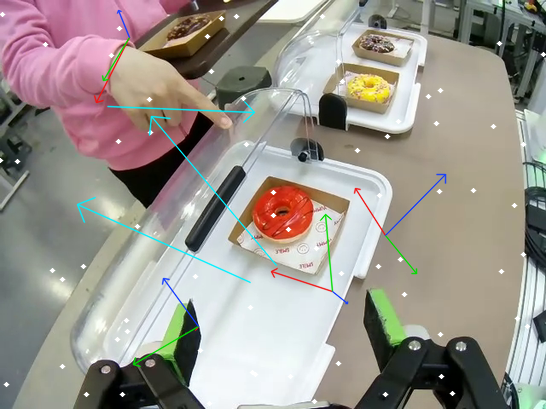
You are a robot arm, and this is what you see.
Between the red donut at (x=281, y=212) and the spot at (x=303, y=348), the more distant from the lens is the red donut at (x=281, y=212).
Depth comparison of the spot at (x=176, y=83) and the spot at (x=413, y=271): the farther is the spot at (x=413, y=271).
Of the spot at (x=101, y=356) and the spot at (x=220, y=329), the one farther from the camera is the spot at (x=220, y=329).
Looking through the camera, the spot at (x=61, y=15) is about 0.379 meters away.
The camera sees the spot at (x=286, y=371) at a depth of 0.355 meters.
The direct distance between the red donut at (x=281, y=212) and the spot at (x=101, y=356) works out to 0.326 meters.
